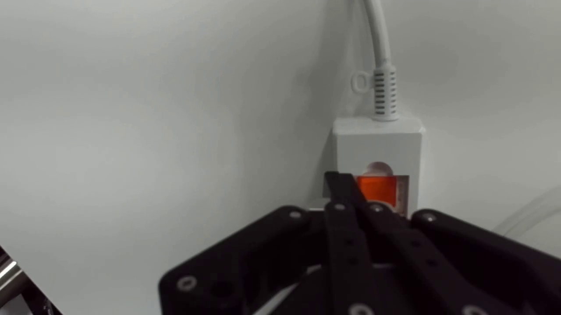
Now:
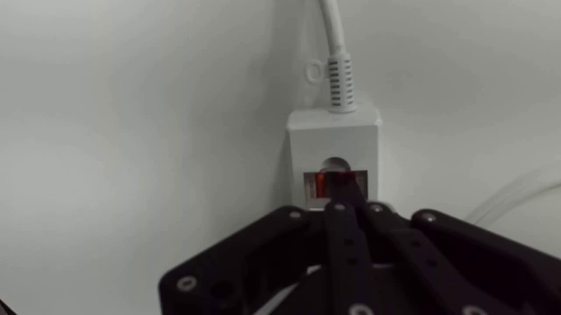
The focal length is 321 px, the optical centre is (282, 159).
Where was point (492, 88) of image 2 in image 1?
[532, 102]
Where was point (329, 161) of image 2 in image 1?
[373, 165]
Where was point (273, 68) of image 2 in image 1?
[320, 78]
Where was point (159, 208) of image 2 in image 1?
[204, 203]
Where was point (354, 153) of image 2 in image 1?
[397, 159]
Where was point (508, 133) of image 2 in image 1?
[546, 146]
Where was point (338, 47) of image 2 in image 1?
[384, 60]
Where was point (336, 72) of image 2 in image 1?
[382, 83]
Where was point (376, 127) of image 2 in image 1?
[420, 134]
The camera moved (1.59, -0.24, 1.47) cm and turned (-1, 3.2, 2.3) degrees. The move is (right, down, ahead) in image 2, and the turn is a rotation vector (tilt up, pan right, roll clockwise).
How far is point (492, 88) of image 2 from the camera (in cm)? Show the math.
Match in image 1: (532, 102)
Lens distortion: small
Corrected for the turn = (532, 102) rotated by (1, -3.2, -2.3) degrees = (503, 89)
Disparity in x = 503 - 492 = 11 px
Pixels from centre = 503 - 282 = 221 px
Depth = (focal length · move right - pixels from centre · move ahead) / disparity = (321 · 1.59 - 221 · 1.47) / 11 = (510.39 - 324.87) / 11 = 185.52 / 11 = 16.9 cm
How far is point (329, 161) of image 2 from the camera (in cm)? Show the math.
Match in image 1: (373, 165)
Lens distortion: small
Corrected for the turn = (373, 165) rotated by (1, -3.2, -2.3) degrees = (354, 156)
Disparity in x = 354 - 329 = 25 px
Pixels from centre = 354 - 282 = 72 px
Depth = (focal length · move right - pixels from centre · move ahead) / disparity = (321 · 1.59 - 72 · 1.47) / 25 = (510.39 - 105.84) / 25 = 404.55 / 25 = 16.2 cm
